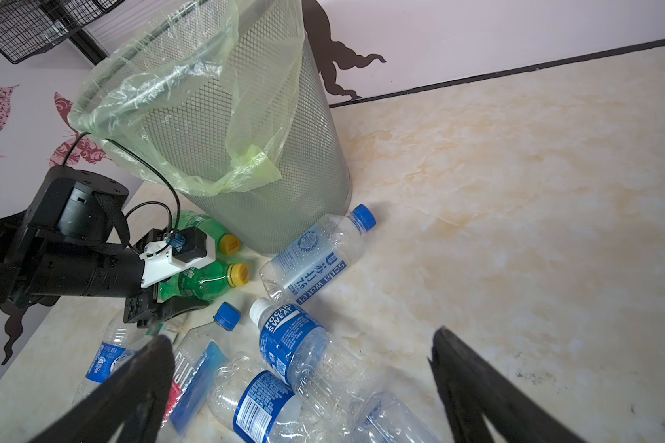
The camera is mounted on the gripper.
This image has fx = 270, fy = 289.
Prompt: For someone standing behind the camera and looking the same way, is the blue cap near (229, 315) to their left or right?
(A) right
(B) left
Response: B

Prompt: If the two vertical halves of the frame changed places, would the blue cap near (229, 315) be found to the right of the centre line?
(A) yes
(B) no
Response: A

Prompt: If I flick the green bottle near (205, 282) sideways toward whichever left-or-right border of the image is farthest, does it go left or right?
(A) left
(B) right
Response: B

